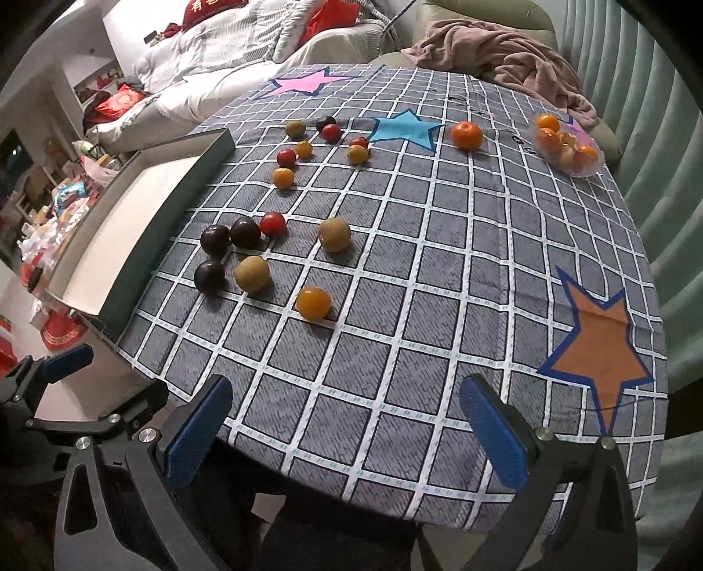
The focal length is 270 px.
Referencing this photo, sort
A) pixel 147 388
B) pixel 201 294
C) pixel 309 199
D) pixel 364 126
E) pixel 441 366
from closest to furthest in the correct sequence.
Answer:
pixel 147 388, pixel 441 366, pixel 201 294, pixel 309 199, pixel 364 126

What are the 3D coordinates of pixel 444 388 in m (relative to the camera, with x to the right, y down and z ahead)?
(0.062, 0.055, 0.153)

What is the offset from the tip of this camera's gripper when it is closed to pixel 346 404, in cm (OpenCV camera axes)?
(0.0, 2.6, 2.5)

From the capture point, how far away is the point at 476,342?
0.163 metres

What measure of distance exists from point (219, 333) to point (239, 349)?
0.023 meters

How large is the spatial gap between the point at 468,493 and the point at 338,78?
2.219 ft

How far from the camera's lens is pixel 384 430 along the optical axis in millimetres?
144

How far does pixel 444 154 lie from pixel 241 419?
32.2 cm

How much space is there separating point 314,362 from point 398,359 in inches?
2.10

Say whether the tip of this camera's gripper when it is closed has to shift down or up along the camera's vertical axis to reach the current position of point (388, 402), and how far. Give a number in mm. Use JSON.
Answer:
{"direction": "down", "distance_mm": 25}

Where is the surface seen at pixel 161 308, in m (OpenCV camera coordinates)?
(-0.164, 0.008, 0.201)

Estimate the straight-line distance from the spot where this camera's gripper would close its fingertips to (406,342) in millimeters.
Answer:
57

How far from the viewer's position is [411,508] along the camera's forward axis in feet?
0.385

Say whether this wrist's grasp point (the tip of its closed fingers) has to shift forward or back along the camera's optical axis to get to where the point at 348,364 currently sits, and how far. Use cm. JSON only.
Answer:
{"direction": "forward", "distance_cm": 3.8}

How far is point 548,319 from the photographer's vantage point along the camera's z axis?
0.163m

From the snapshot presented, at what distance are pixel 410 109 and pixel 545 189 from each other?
230mm

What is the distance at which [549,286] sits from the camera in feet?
0.577

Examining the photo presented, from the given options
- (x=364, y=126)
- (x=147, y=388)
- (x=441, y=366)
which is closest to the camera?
(x=147, y=388)

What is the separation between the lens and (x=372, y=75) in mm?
427

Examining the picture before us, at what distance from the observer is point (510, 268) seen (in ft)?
0.609

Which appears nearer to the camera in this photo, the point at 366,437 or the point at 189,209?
the point at 366,437

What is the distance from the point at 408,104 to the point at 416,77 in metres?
0.194

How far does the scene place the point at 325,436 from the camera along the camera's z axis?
14.5cm

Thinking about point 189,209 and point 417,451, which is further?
point 189,209

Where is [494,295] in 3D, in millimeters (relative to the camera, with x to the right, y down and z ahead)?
(111, -3, 178)

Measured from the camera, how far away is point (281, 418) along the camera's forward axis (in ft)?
0.500
